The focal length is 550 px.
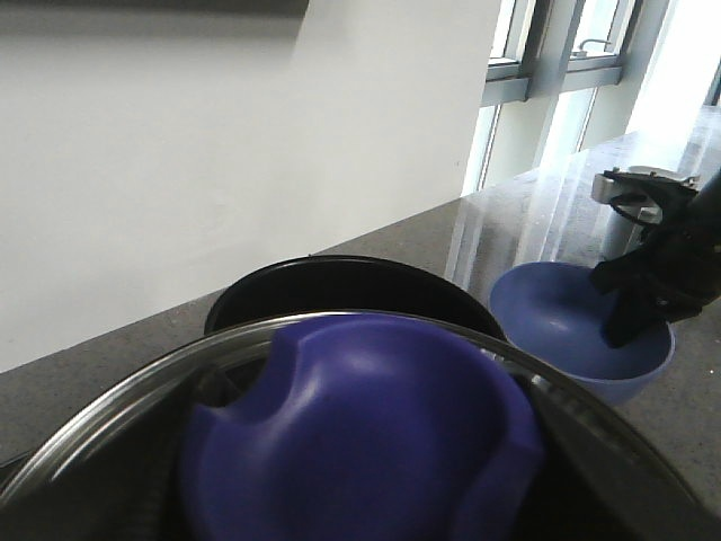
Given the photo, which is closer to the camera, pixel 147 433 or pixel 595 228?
pixel 147 433

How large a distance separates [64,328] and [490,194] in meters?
0.687

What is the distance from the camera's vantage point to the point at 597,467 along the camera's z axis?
7.8 centimetres

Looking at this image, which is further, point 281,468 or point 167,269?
point 167,269

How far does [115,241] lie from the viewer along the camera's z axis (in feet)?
1.571

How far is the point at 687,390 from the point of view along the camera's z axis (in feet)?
1.758

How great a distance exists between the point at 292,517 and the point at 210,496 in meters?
0.012

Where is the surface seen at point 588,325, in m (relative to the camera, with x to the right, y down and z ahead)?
(0.211, 0.072, 0.519)

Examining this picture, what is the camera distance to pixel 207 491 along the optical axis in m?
0.078

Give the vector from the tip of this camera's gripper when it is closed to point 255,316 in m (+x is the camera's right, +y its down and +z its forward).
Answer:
(-0.075, 0.015, 0.278)

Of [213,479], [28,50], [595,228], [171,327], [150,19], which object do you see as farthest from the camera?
[595,228]

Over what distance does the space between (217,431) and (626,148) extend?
1448 mm

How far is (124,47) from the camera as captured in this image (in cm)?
42.4

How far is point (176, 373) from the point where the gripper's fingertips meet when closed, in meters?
0.078

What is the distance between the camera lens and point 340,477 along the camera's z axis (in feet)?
0.283

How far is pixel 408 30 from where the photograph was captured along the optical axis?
2.153ft

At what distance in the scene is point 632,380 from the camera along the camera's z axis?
41.8cm

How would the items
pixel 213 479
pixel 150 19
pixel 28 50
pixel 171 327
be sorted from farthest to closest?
pixel 171 327, pixel 150 19, pixel 28 50, pixel 213 479

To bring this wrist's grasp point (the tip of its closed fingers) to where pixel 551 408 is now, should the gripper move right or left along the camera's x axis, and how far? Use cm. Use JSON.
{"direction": "right", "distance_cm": 3.3}

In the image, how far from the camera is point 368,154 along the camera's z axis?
68.7cm

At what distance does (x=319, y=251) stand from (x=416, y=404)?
1.953 ft

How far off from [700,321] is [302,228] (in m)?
0.476

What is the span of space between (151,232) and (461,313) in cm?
29.0

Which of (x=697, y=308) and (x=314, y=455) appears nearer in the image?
(x=314, y=455)

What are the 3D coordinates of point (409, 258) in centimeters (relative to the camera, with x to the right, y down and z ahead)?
(6.2, 1.4, 70.4)

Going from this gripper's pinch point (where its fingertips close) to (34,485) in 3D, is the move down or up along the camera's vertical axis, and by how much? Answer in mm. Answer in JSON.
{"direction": "down", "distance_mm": 24}

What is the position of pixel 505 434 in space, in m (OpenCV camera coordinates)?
(0.023, 0.030, 0.089)
